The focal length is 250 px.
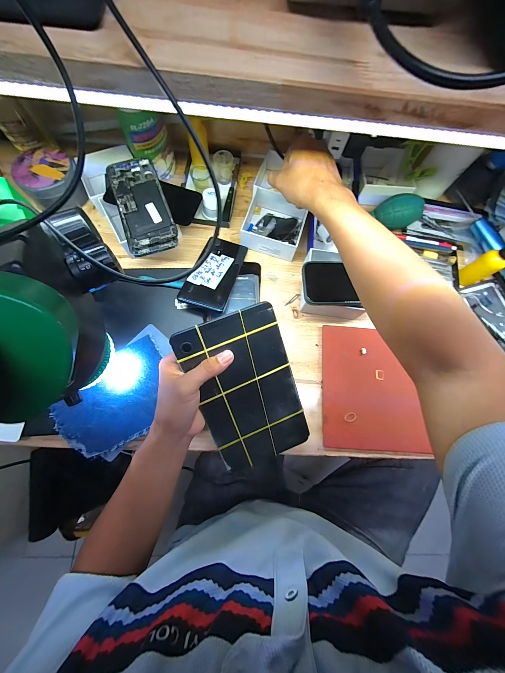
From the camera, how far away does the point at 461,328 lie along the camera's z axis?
0.223 meters

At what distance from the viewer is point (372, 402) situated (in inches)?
15.63

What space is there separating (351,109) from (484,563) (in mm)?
330

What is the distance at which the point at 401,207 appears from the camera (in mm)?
438

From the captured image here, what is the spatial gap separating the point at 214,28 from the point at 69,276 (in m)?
0.200

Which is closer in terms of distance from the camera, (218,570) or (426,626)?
(426,626)

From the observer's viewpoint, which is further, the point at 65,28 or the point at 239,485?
the point at 239,485

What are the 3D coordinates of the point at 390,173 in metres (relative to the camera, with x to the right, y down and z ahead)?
(0.293, -0.345, 0.525)

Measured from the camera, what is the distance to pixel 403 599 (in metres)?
0.198

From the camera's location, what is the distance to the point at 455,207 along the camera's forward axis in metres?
0.514

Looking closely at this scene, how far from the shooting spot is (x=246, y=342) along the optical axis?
29.4 centimetres

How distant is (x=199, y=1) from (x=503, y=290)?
59.6 centimetres

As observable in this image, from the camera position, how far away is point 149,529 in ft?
0.963

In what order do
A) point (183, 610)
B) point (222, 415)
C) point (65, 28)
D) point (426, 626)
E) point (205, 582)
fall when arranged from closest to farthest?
point (65, 28)
point (426, 626)
point (183, 610)
point (205, 582)
point (222, 415)

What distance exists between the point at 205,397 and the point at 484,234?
0.583m

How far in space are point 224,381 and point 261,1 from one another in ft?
1.065

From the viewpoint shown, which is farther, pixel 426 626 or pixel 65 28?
pixel 426 626

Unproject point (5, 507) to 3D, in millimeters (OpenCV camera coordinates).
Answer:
(-566, 392, 567)

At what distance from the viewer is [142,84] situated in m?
0.158

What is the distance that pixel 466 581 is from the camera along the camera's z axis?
190 millimetres

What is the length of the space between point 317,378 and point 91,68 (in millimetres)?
407

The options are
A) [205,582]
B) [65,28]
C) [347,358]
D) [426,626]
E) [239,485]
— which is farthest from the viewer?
[239,485]

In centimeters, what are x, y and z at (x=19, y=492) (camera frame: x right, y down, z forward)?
(-56.6, 37.9, 60.2)
